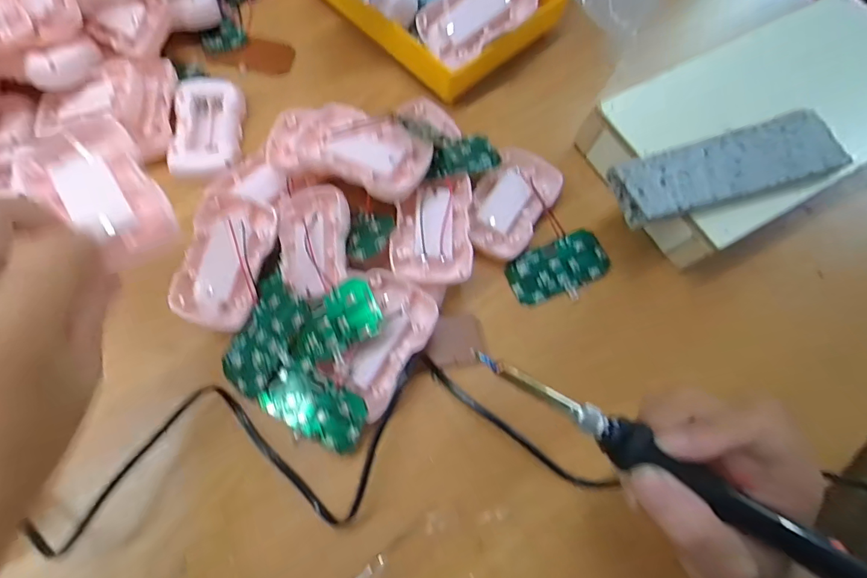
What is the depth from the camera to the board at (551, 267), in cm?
33.6
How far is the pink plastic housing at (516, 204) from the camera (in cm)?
34.8
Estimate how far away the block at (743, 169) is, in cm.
30.9
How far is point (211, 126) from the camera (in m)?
0.35
